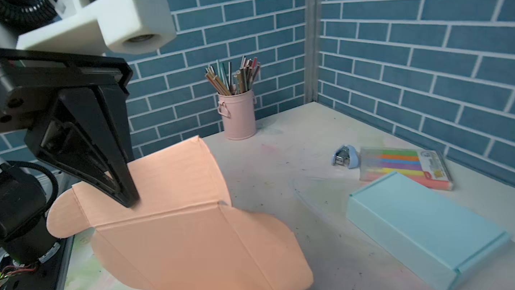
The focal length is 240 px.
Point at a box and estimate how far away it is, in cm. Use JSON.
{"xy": [433, 234], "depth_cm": 30.7}
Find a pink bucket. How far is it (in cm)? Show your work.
Location: (235, 106)
Opposite edges: (234, 95), (240, 139)
Apparent size = √((240 - 234)² + (139 - 95)²) = 44 px
True size ≈ 11.3 cm
Distance from the camera = focal length × true size / apparent size = 240 × 11.3 / 44 = 61.6 cm
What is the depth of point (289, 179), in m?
0.50
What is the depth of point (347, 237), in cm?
37.1
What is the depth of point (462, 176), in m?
0.44
